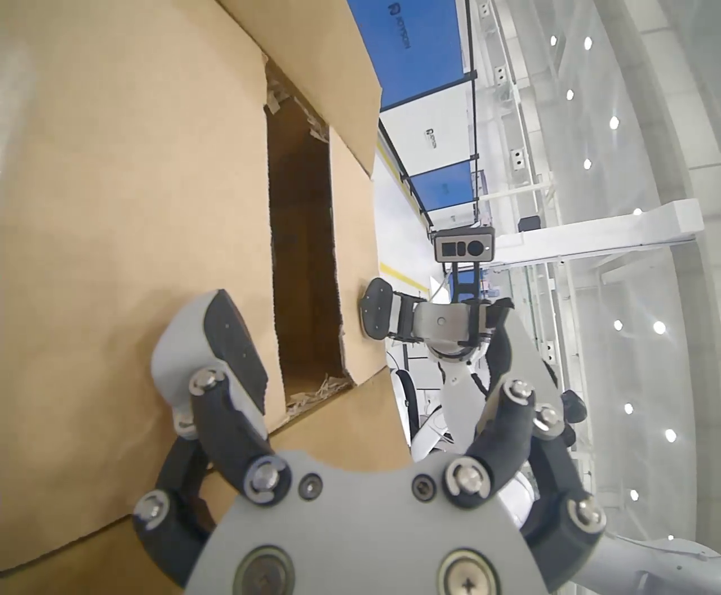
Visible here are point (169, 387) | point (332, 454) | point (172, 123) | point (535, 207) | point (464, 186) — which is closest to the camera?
point (169, 387)

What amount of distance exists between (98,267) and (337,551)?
0.103m

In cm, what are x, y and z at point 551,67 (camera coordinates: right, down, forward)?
(360.6, -451.7, 484.8)

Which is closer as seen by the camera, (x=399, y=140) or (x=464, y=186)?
(x=399, y=140)

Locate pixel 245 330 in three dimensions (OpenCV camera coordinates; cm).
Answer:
(-4.9, 1.3, 10.7)

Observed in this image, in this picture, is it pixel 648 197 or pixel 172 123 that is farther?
pixel 648 197

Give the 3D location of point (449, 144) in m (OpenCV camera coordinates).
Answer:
(1.077, -2.000, 3.457)

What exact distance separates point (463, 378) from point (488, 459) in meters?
0.291

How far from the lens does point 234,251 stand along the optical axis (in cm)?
13.1

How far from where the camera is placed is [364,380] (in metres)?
0.248

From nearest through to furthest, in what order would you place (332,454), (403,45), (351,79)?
(332,454) → (351,79) → (403,45)

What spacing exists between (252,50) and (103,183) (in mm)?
134

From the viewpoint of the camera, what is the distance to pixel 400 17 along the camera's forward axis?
1.955 meters

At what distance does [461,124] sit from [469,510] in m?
3.886

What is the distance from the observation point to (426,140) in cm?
337.1

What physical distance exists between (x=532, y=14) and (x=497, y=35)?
0.972 m

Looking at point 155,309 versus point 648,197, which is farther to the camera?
point 648,197

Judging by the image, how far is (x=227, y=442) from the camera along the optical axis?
6.7 cm

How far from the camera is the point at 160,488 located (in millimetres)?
68

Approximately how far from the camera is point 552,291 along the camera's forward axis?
19.697ft

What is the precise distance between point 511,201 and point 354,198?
255.99 inches

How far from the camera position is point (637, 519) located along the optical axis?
4236 millimetres

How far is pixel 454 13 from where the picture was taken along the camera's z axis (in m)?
1.925
